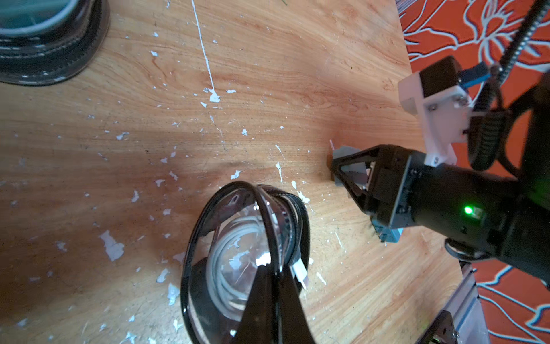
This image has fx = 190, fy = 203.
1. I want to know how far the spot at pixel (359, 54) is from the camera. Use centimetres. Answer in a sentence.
The spot at pixel (359, 54) appears at a camera distance of 37.9 cm.
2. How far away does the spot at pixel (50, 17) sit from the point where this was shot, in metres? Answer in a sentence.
In camera coordinates, the spot at pixel (50, 17) has a depth of 0.111 m.
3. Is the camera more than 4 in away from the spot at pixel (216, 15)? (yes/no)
Yes.
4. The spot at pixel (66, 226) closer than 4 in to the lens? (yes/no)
No.
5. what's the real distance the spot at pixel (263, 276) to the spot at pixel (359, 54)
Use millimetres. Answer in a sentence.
The distance separating the spot at pixel (263, 276) and the spot at pixel (359, 54) is roughly 421 mm.
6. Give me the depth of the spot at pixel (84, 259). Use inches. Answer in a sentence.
Measured from the camera, the spot at pixel (84, 259) is 4.9 in away.
